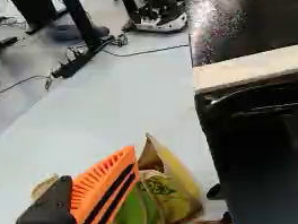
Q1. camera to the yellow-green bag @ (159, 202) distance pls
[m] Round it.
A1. 1.0m

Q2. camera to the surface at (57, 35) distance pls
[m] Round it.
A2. 2.8m

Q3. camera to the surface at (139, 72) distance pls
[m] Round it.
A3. 1.9m

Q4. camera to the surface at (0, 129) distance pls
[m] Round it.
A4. 1.9m

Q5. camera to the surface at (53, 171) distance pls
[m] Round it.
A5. 1.5m

